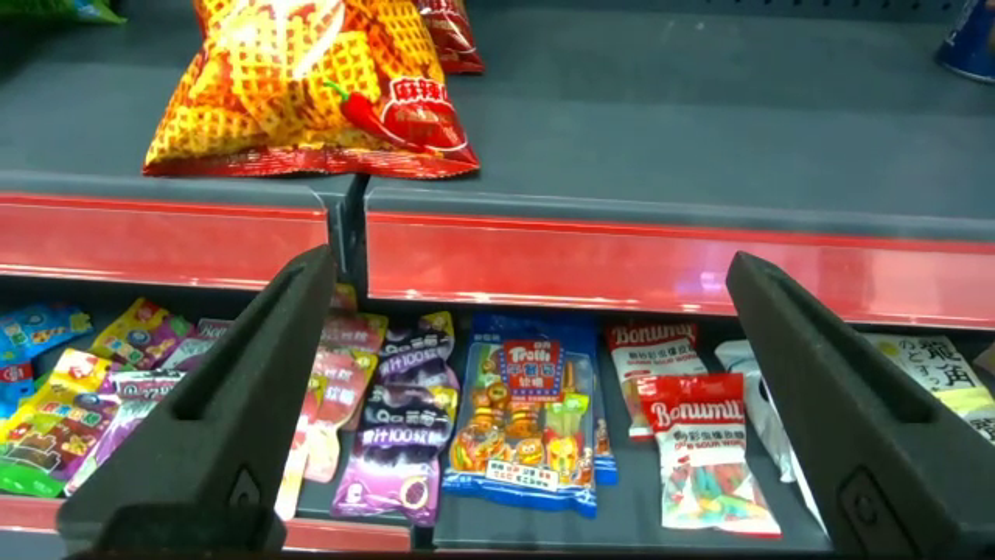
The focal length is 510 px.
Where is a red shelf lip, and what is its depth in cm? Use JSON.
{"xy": [624, 248], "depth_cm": 20.1}
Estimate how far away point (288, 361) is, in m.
0.093
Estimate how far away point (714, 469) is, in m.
0.482
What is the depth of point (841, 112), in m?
0.274
